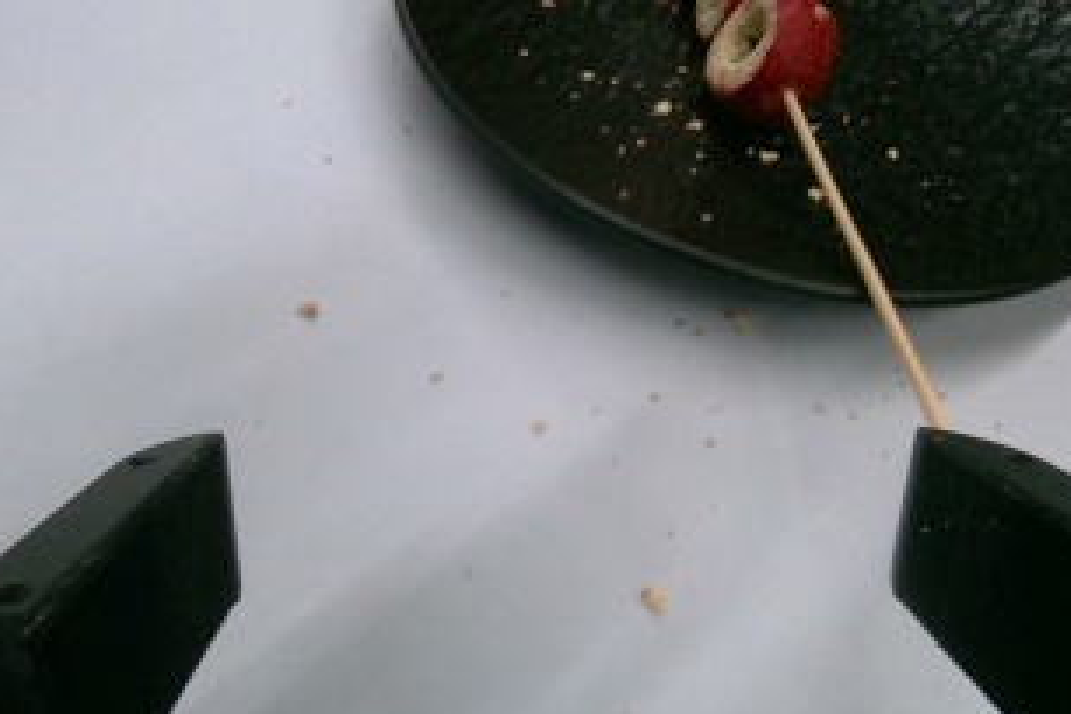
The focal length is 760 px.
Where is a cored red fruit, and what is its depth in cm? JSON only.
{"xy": [771, 50], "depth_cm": 18.3}
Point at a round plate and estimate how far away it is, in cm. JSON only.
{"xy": [988, 113], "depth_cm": 20.9}
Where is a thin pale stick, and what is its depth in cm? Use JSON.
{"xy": [869, 267], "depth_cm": 15.5}
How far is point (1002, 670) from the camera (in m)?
0.079
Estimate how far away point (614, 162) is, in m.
0.177
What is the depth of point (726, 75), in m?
0.194
